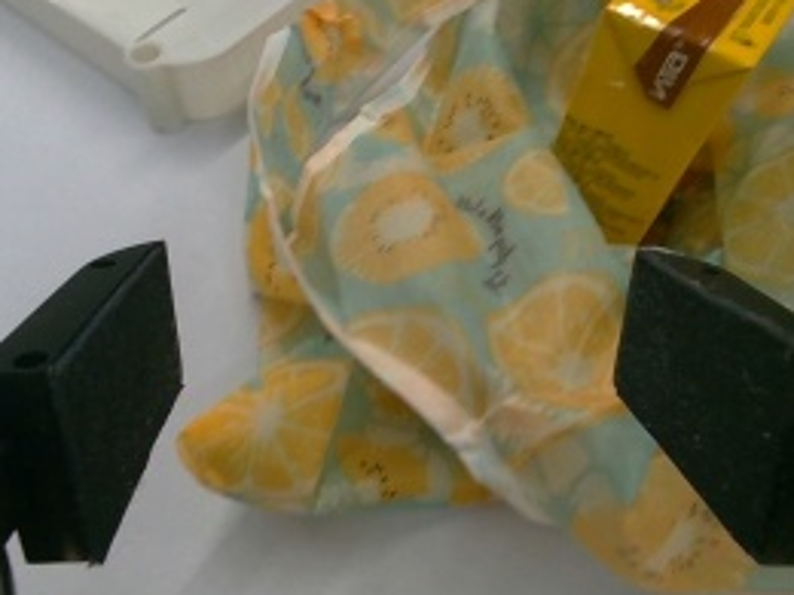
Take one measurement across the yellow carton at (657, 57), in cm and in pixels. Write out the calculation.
Real span: about 4.0 cm
Edges: (602, 20), (729, 105)
Apparent span = sqrt((729 - 602)^2 + (105 - 20)^2) = 153 px
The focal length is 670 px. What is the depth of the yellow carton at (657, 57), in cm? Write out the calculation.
Distance from the camera = focal length * real span / apparent span = 670 * 4.0 / 153 = 17.5 cm
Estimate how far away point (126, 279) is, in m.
0.093
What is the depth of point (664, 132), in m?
0.188
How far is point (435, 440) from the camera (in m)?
0.199
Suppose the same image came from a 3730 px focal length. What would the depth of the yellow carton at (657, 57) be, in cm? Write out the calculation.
Distance from the camera = focal length * real span / apparent span = 3730 * 4.0 / 153 = 97.5 cm
